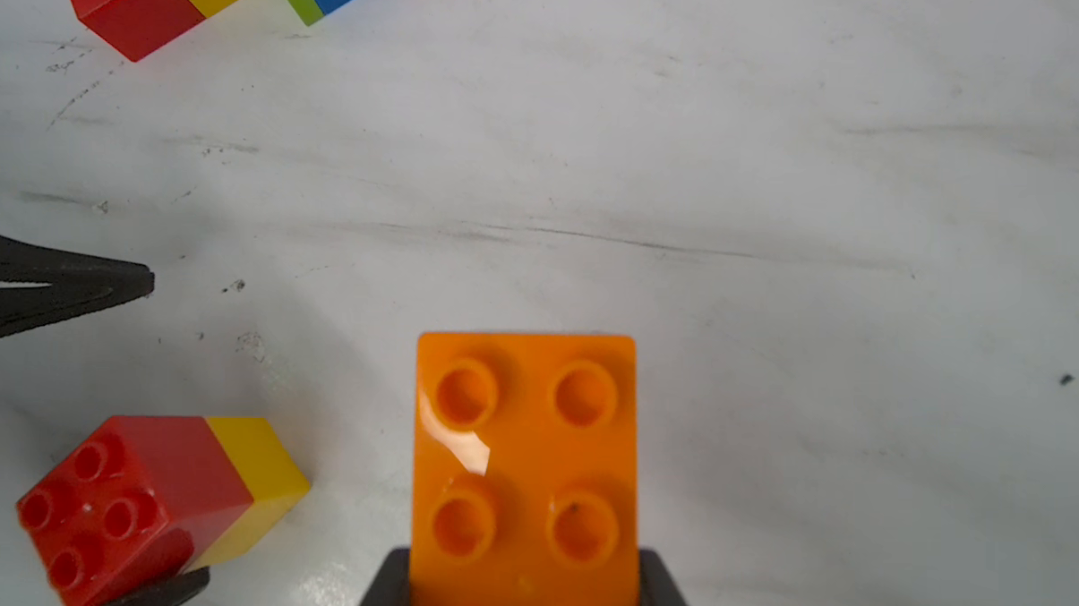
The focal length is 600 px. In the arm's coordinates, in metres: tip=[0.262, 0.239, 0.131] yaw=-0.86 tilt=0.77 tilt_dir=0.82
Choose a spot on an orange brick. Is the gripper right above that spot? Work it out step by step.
Orange brick: at (525, 576)
Going straight down, the gripper lands at: (524, 597)
Error right in the image ≈ 0.002 m
Error up in the image ≈ 0.006 m
Image right, in the arm's axes = (cos(yaw), sin(yaw)) = (cos(-0.86), sin(-0.86)) = (0.652, -0.758)
Image up, in the arm's axes = (-sin(yaw), cos(yaw)) = (0.758, 0.652)
Move = error right · image right + error up · image up = 0.002 · (0.652, -0.758) + 0.006 · (0.758, 0.652) = (0.006, 0.002) m
Target = tip + move = (0.262, 0.239) + (0.006, 0.002) = (0.268, 0.241) m
Length of the move = √(0.006² + 0.002²) = 0.006 m
Lined up (within 0.02 m)? 0.006 < 0.02, so yes
